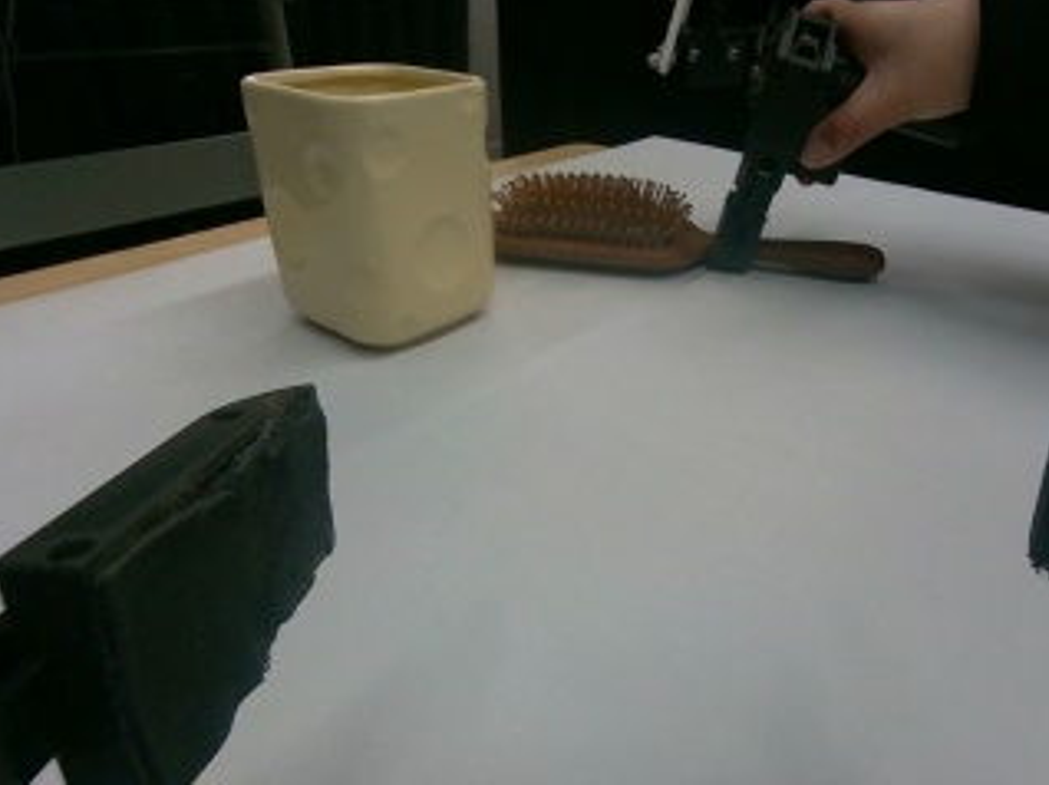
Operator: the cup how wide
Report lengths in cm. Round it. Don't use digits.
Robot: Ten centimetres
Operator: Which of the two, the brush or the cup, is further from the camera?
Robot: The brush
